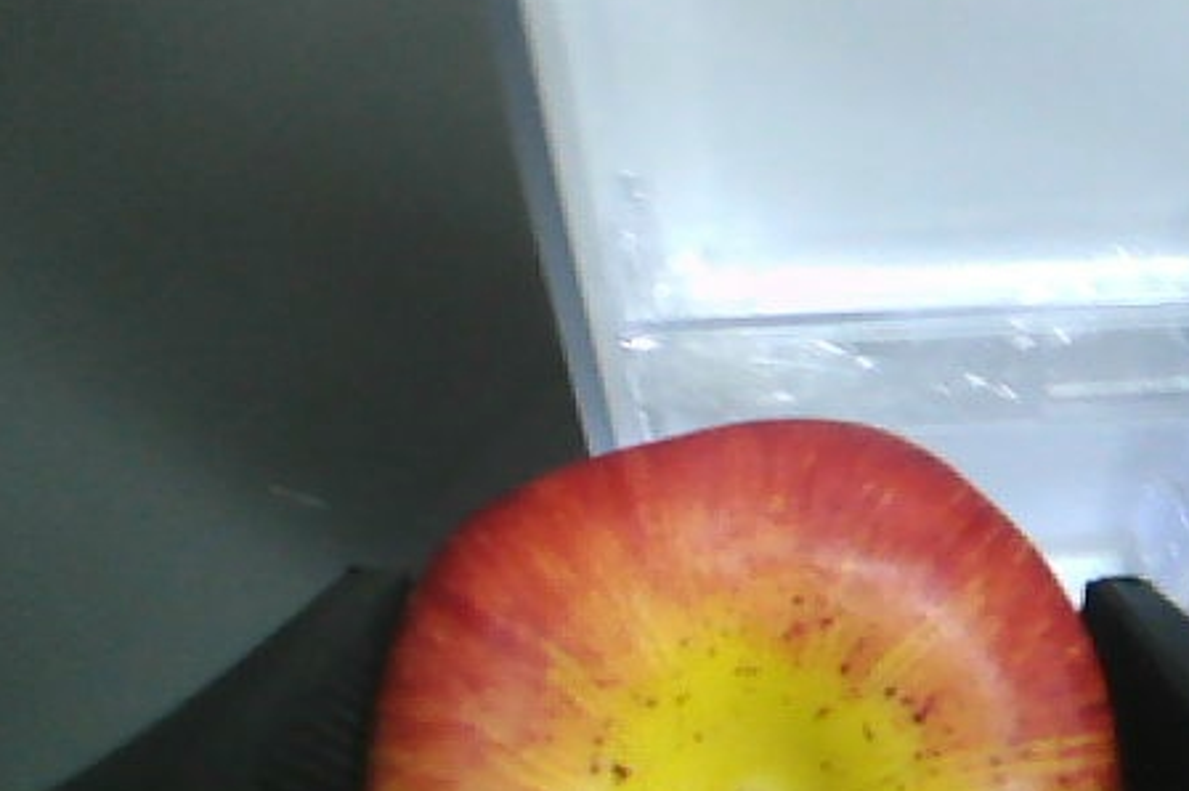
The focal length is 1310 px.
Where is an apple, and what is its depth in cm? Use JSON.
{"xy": [747, 741], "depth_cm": 10.0}
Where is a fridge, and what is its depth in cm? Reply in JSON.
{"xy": [1108, 123], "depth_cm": 50.2}
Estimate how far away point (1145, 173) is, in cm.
52.4
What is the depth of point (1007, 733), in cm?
8.9
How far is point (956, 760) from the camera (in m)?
0.09
